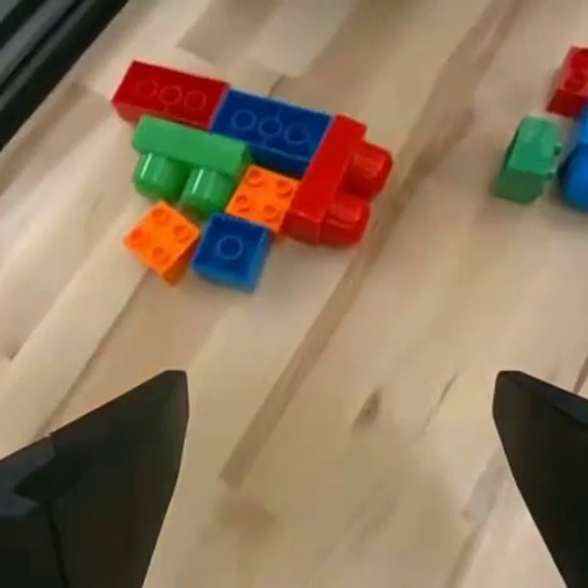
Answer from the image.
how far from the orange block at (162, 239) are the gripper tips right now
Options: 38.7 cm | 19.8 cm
19.8 cm
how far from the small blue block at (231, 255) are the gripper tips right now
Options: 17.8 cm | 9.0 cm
17.8 cm
